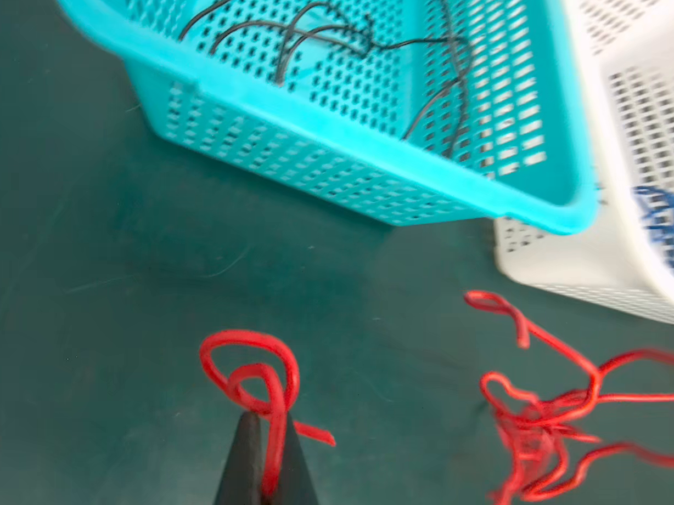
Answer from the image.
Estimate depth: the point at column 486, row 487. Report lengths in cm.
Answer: 26.5 centimeters
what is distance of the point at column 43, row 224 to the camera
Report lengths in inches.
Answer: 6.6 inches
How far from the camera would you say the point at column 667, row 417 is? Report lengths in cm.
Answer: 37.1 centimeters
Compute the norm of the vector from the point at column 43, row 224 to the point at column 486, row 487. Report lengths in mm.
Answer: 300 millimeters
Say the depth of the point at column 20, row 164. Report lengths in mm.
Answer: 168 millimeters
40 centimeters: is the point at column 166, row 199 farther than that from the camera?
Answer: No
